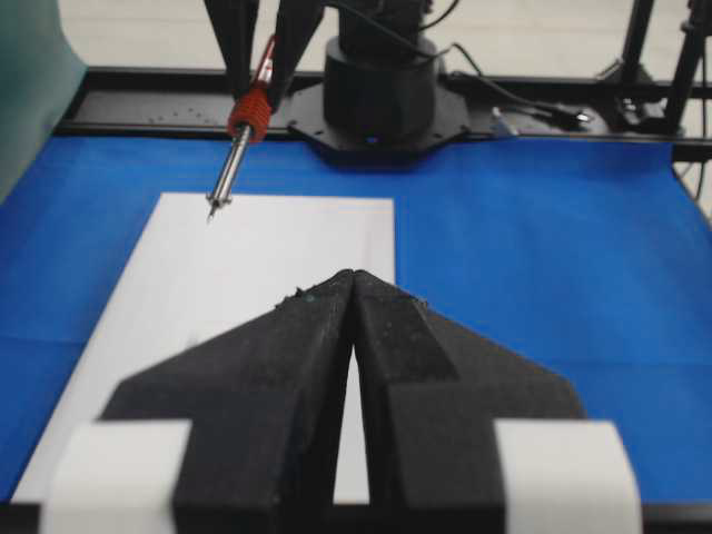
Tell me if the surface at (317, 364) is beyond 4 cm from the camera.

Yes

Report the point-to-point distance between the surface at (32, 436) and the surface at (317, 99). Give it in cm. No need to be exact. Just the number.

51

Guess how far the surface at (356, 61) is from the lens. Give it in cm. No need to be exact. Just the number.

71

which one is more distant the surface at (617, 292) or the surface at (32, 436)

surface at (617, 292)

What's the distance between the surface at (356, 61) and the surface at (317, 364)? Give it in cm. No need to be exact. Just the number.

66

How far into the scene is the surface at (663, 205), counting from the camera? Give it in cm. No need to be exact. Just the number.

68

